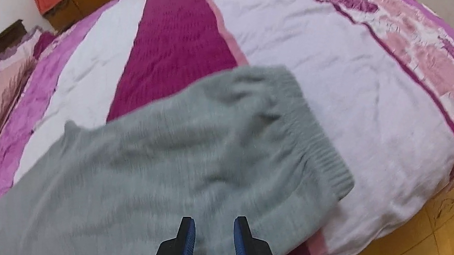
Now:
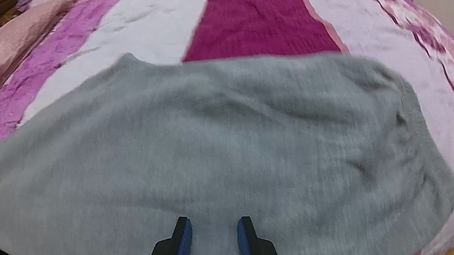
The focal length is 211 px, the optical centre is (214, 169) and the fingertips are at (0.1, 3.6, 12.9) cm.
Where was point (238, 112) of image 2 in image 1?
[133, 157]
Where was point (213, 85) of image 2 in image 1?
[117, 141]
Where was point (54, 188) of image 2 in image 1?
[42, 233]
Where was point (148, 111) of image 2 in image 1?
[85, 169]
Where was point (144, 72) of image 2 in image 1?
[82, 137]
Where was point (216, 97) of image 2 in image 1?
[119, 150]
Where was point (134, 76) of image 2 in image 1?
[76, 141]
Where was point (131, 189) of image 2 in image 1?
[80, 225]
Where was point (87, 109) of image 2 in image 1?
[54, 172]
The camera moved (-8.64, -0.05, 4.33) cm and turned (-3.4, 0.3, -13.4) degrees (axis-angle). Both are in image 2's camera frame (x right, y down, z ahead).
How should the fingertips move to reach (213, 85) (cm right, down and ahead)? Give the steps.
Match in image 1: (117, 141)
Lens distortion: too large to triangulate
Depth by eye: about 14.4 cm
Right of the camera: about -0.1 cm
Down from the camera: about -6.1 cm
Offset = (right, down, depth) - fingertips = (-0.1, -6.1, 14.4) - (0.1, 3.6, 12.9) = (-0.2, -9.7, 1.5) cm
Between the fingers? no
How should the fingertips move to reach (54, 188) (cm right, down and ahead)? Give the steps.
Match in image 1: (42, 233)
Lens distortion: too large to triangulate
Depth by eye: about 14.7 cm
Right of the camera: about -14.1 cm
Down from the camera: about 1.6 cm
Offset = (right, down, depth) - fingertips = (-14.1, 1.6, 14.7) - (0.1, 3.6, 12.9) = (-14.2, -2.0, 1.8) cm
Between the fingers? no
